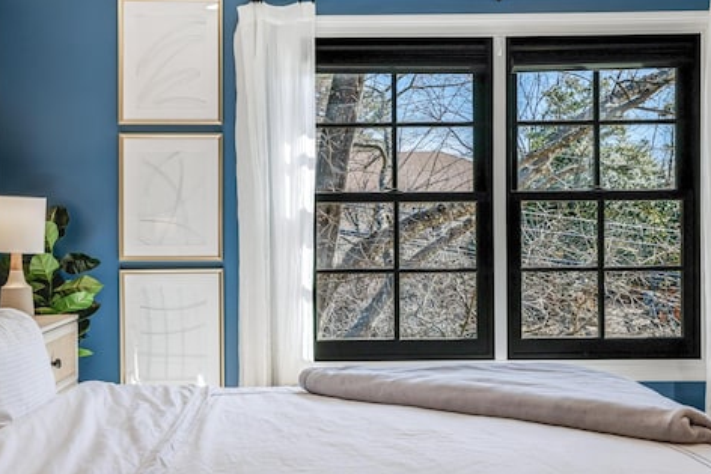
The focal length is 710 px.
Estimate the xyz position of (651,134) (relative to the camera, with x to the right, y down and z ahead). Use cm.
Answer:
(145, -50, 356)

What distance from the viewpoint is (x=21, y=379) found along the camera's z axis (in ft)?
6.11

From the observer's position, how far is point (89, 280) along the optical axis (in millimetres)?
3131

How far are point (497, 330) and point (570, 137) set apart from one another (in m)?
1.01

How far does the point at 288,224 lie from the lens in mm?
3272

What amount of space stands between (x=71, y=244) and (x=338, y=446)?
2207mm

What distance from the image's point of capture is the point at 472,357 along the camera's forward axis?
3.51 metres

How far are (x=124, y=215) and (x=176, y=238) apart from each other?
0.90ft

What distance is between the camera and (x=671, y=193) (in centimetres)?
354

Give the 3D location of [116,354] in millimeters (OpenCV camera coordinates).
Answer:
(-1144, 563, 3376)

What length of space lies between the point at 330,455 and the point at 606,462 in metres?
0.58

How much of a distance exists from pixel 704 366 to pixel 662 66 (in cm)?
145

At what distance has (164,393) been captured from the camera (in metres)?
2.09

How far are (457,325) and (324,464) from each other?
6.91 ft

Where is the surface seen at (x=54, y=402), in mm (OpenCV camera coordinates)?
(-808, 446, 1891)

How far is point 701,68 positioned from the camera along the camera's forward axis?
3.46 metres

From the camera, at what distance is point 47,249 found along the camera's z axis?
10.5 feet

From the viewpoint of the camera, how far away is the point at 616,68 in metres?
3.54
